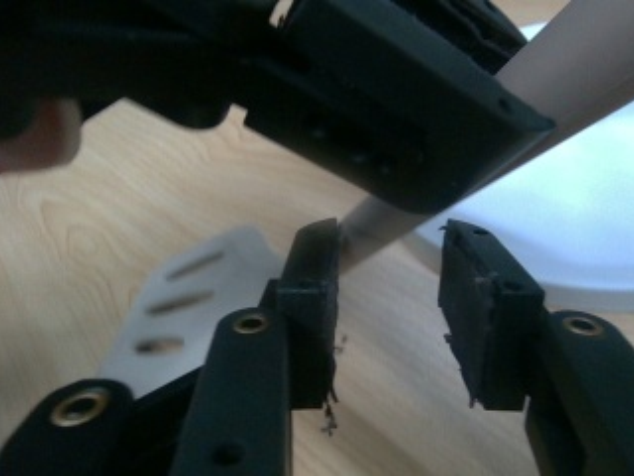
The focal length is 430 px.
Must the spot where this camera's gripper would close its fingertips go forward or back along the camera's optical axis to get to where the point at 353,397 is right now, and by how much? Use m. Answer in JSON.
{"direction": "forward", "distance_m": 0.045}

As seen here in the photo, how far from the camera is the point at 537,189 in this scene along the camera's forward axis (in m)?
0.181

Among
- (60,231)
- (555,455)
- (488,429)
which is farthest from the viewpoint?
(60,231)

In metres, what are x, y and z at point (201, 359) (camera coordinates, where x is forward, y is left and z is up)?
(0.190, 0.050, -0.053)

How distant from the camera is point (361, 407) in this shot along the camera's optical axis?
153mm

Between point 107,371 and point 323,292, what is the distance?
15.6 centimetres

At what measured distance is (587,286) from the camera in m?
0.143

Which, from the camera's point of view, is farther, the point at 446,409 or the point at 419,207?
the point at 446,409

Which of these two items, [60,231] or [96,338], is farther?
[60,231]

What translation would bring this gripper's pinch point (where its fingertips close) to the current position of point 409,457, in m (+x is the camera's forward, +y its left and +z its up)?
(0.026, -0.013, -0.064)

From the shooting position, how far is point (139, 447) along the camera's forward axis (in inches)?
2.95

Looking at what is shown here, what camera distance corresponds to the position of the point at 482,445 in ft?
0.433

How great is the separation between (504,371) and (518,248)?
8.3 centimetres

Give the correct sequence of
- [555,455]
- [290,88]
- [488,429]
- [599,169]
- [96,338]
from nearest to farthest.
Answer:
1. [290,88]
2. [555,455]
3. [488,429]
4. [599,169]
5. [96,338]

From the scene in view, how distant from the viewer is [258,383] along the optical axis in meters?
0.070

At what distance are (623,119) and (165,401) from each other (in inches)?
8.81

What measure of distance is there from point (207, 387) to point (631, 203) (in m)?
0.173

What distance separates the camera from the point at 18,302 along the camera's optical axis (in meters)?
0.259

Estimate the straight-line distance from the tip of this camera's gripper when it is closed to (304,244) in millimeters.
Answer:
21

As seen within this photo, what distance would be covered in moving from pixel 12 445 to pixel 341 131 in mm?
64

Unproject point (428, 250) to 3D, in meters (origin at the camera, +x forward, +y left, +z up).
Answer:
(0.184, -0.049, -0.006)

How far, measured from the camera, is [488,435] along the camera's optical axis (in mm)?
133

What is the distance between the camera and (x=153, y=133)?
358 mm

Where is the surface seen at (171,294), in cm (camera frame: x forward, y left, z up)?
(22.4, 7.3, -2.9)

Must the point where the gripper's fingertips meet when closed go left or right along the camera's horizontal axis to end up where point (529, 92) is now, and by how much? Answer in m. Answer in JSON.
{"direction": "right", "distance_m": 0.018}

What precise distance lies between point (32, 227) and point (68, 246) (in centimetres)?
5.3

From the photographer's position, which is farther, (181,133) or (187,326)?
(181,133)
